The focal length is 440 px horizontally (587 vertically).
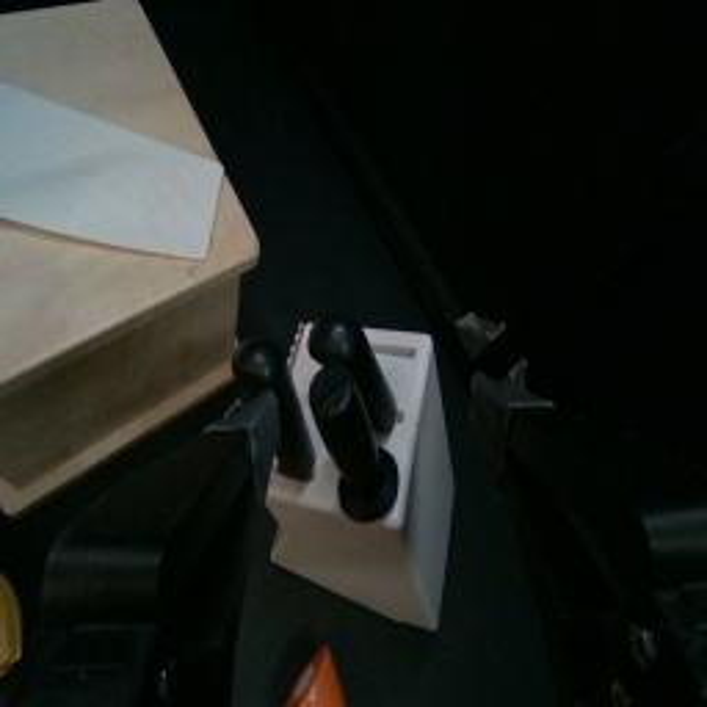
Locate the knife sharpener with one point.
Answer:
(360,457)

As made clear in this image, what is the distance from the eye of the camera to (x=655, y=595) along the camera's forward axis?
0.233ft

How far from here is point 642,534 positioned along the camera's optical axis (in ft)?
0.237

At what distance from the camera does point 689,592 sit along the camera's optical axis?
0.233ft

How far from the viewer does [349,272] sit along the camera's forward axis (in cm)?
33.8

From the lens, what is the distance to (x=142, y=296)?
0.613ft

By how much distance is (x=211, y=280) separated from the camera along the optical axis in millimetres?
201

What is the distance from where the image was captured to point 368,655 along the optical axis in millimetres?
247

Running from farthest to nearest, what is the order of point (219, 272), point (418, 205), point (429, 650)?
point (418, 205) > point (429, 650) > point (219, 272)

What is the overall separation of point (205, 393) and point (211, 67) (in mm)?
235

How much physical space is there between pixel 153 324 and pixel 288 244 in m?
0.145

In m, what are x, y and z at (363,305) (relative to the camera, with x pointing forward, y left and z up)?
(0.330, -0.006, 0.026)

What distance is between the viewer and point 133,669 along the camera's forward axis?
6.6 cm

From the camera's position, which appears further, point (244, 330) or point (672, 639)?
point (244, 330)

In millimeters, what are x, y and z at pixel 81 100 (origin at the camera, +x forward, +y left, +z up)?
(207, 132, 90)

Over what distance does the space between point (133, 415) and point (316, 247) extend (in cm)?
15.8

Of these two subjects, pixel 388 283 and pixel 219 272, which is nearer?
pixel 219 272

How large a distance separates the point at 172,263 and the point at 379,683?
20.2 centimetres
